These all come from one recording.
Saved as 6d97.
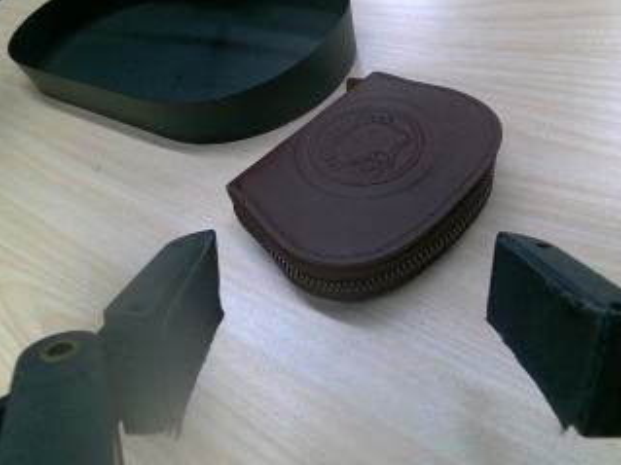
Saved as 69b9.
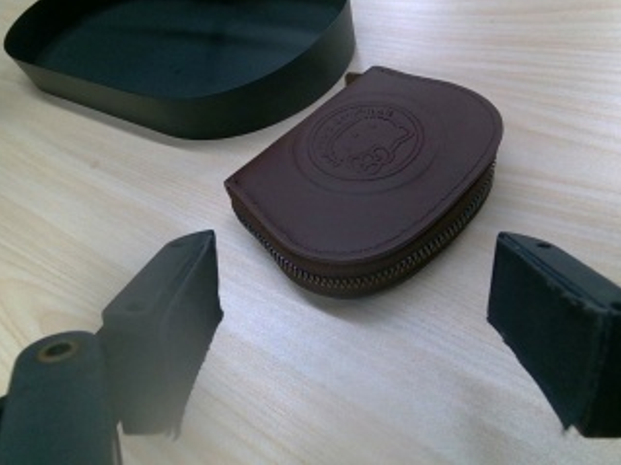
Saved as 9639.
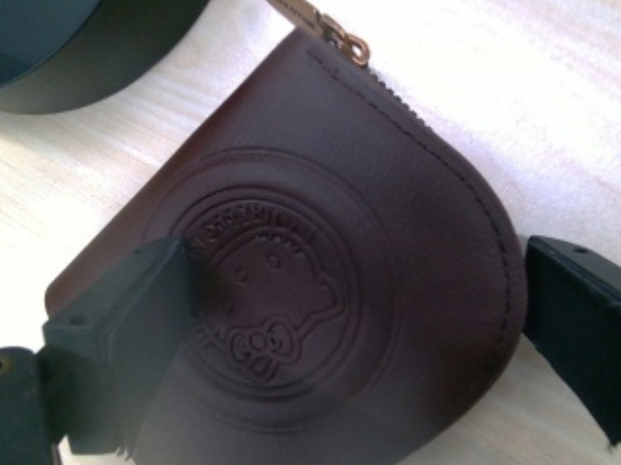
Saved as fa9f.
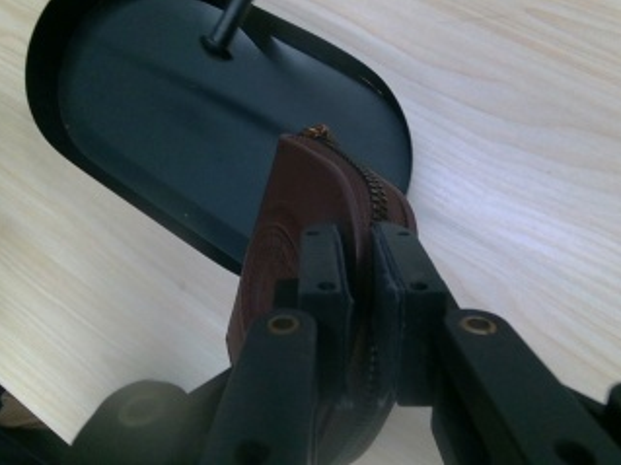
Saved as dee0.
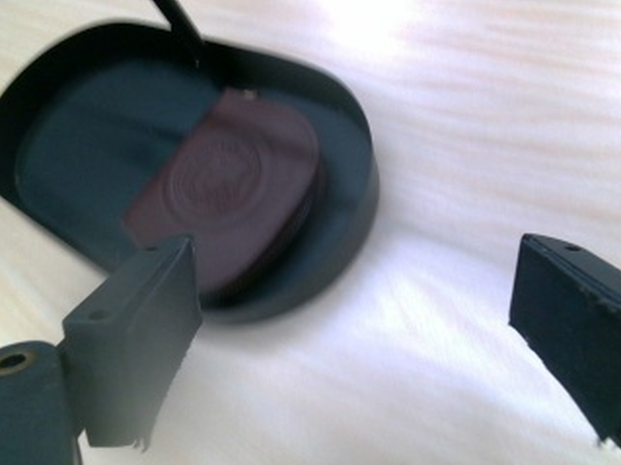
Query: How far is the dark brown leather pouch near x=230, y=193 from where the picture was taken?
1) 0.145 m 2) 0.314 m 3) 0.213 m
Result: 3)
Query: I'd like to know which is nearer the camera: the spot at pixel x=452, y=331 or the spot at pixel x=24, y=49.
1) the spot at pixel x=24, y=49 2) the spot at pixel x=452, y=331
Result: 2)
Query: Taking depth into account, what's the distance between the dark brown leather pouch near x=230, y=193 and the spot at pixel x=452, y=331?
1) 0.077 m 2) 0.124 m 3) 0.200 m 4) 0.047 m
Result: 2)
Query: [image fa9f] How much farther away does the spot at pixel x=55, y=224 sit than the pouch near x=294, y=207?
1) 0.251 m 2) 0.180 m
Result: 2)
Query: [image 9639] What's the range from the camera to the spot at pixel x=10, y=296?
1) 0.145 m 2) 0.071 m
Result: 1)
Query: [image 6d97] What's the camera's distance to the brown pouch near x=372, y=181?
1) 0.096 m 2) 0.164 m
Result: 2)
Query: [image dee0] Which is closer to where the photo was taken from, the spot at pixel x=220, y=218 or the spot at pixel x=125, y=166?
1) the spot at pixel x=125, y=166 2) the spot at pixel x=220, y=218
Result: 2)
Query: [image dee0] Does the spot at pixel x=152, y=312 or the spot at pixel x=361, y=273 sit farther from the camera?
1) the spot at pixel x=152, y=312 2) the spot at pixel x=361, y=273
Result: 2)
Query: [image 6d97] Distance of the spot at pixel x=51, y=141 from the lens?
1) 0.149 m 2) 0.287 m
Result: 2)
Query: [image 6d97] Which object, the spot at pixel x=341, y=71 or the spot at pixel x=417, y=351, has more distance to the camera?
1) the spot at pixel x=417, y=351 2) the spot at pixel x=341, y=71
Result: 2)
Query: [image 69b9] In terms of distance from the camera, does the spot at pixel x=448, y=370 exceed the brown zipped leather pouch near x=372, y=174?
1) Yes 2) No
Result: 2)
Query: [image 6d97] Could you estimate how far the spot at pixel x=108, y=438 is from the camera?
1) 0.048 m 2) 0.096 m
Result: 1)
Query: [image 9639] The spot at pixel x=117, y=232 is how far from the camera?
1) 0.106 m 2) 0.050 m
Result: 1)
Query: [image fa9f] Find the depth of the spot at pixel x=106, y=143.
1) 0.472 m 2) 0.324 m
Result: 2)
